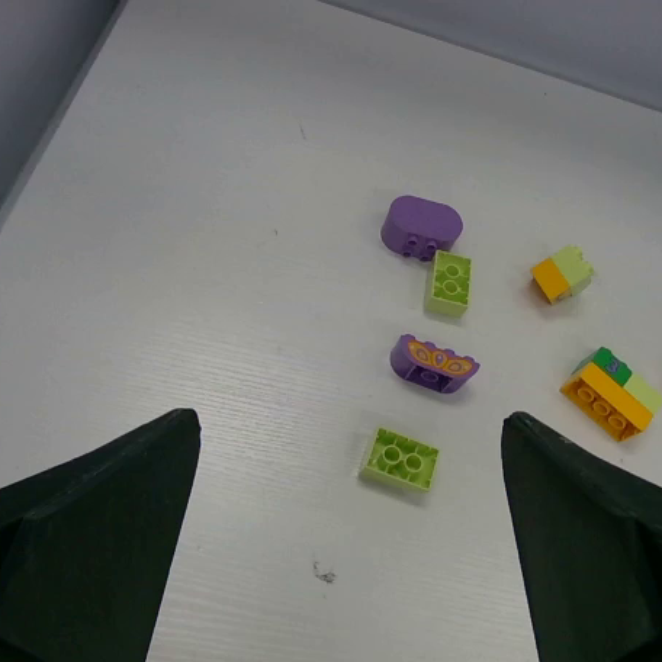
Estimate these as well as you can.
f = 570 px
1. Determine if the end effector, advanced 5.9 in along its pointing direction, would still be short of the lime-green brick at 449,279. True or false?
true
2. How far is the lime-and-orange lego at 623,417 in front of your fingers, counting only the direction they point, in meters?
0.158 m.
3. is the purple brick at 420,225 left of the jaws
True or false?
false
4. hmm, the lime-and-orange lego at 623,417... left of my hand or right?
Right, as far as I can tell.
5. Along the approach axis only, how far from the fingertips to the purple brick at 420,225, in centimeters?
29.3 cm from the fingertips.
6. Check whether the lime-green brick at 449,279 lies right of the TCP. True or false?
true
